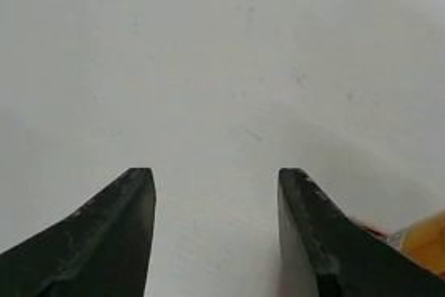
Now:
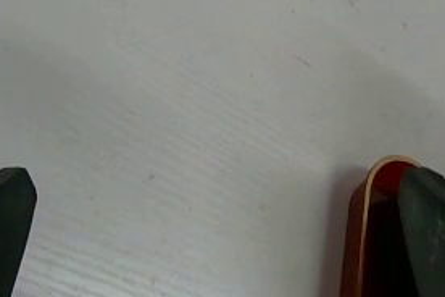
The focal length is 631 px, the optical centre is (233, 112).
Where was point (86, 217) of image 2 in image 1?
hidden
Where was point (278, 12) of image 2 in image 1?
[230, 94]
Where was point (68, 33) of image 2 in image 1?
[44, 125]
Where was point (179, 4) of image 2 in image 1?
[141, 93]
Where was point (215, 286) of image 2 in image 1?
out of view
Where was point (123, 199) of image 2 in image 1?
hidden
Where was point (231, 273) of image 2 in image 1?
out of view
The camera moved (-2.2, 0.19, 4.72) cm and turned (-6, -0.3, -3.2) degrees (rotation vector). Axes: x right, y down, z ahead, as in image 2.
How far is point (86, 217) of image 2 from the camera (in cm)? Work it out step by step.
Match in image 1: hidden, so can't triangulate
Estimated depth ≈ 23.5 cm
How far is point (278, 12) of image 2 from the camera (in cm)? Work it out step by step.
Match in image 1: (230, 94)
Lens distortion: small
Corrected for the turn = (230, 94) rotated by (6, 0.3, 3.2) degrees = (236, 27)
Shift in x = 236 - 278 = -42 px
Pixels from centre = 236 - 233 = 3 px
Depth = (focal length × move right - pixels from centre × move ahead) / shift = (631 × (-2.2) - 3 × 4.72) / (-42) = (-1388.2 - 14.16) / (-42) = -1402.36 / (-42) = 33.4 cm
